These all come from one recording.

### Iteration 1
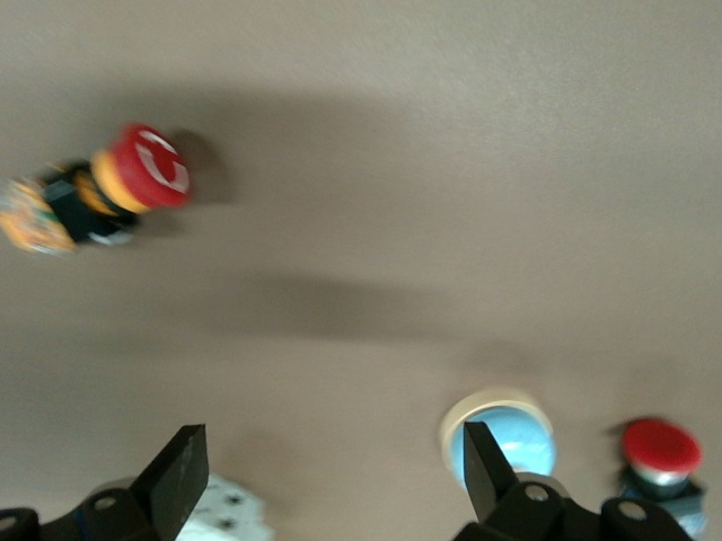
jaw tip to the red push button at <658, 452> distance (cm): 20.5

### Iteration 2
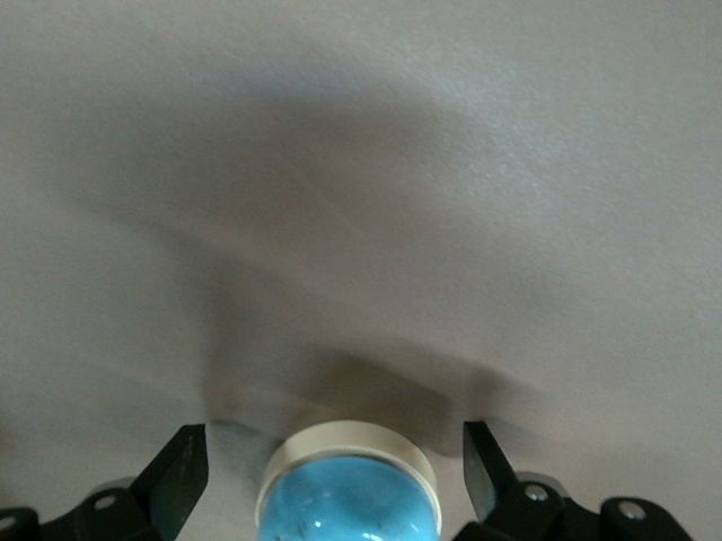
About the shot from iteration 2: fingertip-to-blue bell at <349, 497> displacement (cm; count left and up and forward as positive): -0.6, -0.3, -3.6
